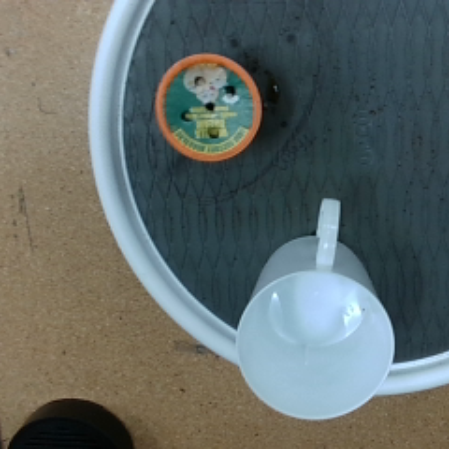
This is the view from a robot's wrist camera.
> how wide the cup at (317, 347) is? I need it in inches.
2.7 in.
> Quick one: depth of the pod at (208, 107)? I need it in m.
0.278 m.
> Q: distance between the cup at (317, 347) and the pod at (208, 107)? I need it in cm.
14.9 cm.
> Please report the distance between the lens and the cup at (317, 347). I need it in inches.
13.0 in.
